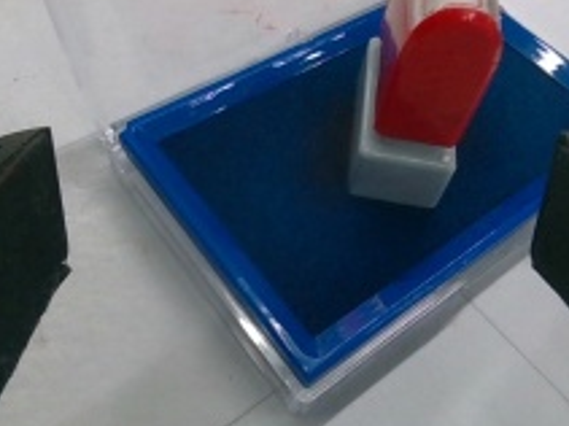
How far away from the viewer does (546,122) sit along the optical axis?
17.5cm

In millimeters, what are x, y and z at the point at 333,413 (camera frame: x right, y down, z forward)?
(11, 46, 134)

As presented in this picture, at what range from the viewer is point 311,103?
16.9cm

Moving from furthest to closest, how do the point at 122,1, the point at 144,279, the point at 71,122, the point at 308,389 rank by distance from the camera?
1. the point at 122,1
2. the point at 71,122
3. the point at 144,279
4. the point at 308,389

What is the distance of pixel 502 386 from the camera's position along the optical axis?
0.143m

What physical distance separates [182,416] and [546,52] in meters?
0.156

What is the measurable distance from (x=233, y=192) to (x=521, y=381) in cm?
8.4

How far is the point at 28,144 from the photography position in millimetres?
89

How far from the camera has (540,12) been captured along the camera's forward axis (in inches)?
8.76

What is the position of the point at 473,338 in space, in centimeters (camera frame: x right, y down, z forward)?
(4.7, 3.2, 14.9)

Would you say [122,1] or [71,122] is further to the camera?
[122,1]

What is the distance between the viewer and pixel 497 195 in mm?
157

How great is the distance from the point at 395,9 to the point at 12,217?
0.092 meters

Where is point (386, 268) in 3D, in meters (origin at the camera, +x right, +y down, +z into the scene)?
(0.024, 0.013, 0.141)

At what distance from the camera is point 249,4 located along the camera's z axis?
21.3 centimetres

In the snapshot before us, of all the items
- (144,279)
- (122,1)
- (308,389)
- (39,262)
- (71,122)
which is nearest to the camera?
(39,262)

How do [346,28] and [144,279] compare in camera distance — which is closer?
[144,279]

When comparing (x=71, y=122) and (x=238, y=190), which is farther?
(x=71, y=122)

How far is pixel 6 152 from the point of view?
8.7 cm

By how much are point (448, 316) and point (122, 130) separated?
0.321 ft

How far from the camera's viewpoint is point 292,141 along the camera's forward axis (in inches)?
6.31

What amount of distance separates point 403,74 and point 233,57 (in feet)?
0.287

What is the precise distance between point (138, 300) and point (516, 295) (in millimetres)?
99
